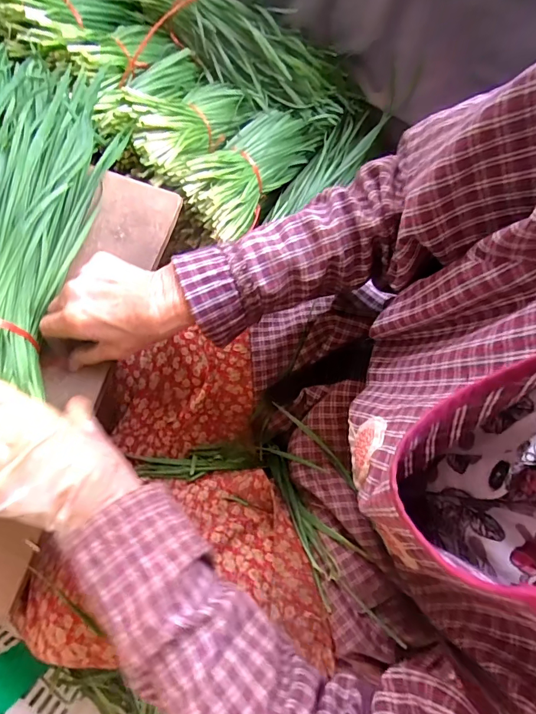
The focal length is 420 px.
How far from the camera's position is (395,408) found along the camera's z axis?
307 millimetres

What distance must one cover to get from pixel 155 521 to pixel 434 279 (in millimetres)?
246

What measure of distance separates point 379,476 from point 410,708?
0.391 ft

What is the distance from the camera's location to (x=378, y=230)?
1.067 ft

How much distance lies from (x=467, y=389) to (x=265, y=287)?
7.27 inches

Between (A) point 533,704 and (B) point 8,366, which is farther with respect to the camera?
(B) point 8,366

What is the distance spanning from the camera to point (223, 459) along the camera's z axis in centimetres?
50.1

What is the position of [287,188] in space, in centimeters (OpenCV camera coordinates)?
(2.6, -25.4, 61.8)

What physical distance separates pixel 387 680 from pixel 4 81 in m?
0.581

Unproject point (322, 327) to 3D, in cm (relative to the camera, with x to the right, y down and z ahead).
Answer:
(5.5, -3.4, 45.4)

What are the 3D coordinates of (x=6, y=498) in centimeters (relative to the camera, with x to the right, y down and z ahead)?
(-16.9, 9.0, 25.8)

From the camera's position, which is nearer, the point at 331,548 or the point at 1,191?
the point at 1,191

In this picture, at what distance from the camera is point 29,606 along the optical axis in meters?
0.372

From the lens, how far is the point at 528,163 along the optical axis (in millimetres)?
227

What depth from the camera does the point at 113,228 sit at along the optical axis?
15.69 inches

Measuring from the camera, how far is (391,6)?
23.13 inches

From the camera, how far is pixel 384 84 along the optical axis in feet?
2.057

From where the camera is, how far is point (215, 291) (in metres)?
0.321

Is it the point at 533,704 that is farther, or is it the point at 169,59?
the point at 169,59

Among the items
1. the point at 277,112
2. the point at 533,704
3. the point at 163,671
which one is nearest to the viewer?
the point at 533,704

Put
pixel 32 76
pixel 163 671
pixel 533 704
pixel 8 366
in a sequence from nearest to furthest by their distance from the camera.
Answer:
pixel 533 704
pixel 163 671
pixel 8 366
pixel 32 76

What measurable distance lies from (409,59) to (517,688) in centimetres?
64.4

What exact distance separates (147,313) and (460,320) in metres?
0.225
